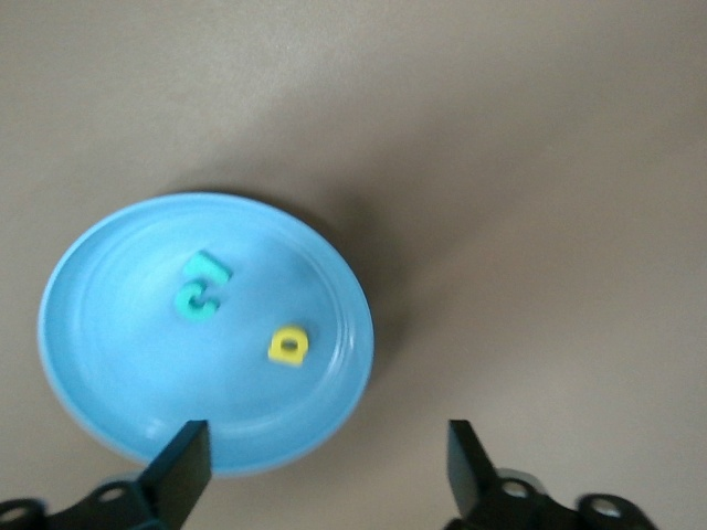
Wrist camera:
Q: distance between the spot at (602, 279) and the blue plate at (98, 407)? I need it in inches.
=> ~14.1 inches.
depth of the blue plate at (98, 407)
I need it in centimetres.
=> ~27.7 centimetres.
